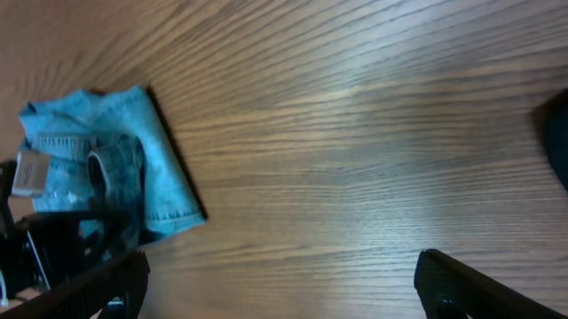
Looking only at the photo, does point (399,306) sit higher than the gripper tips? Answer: no
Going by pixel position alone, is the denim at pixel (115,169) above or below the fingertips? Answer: above
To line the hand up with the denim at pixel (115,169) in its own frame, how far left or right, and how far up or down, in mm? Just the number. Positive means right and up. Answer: -186, -73
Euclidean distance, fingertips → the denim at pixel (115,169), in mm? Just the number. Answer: 290
